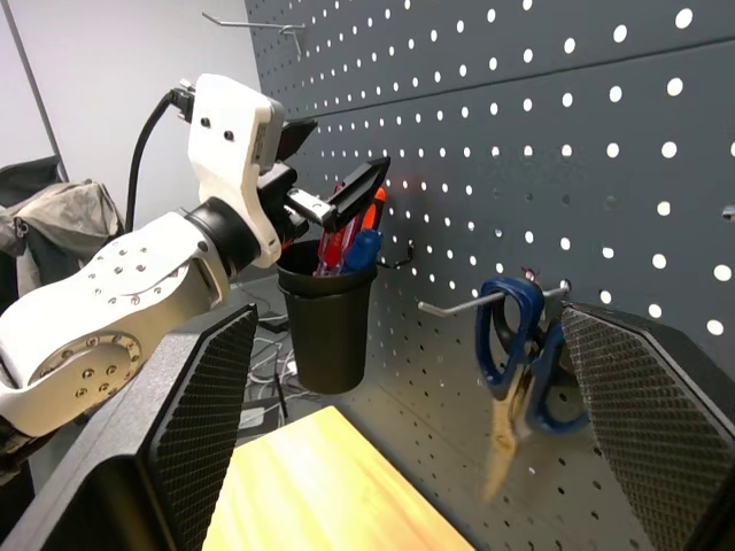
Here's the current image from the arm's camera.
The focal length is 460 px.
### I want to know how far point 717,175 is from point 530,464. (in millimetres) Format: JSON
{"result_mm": 207}

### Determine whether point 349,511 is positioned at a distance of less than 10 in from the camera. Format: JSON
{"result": false}

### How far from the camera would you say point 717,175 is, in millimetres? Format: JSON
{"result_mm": 158}

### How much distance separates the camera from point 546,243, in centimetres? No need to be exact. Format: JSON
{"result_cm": 23}

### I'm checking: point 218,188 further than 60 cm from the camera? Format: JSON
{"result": false}

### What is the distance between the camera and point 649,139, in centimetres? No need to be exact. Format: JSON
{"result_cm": 17}

